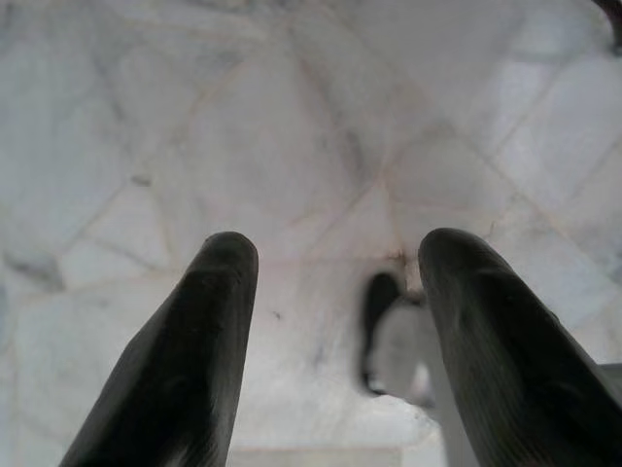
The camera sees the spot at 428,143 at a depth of 65.6 centimeters.
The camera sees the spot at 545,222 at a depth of 65.4 centimeters.
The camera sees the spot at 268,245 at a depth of 65.7 centimeters.
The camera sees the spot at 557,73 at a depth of 66.2 centimeters.
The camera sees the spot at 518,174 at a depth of 65.6 centimeters.
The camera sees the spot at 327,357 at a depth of 65.3 centimeters.
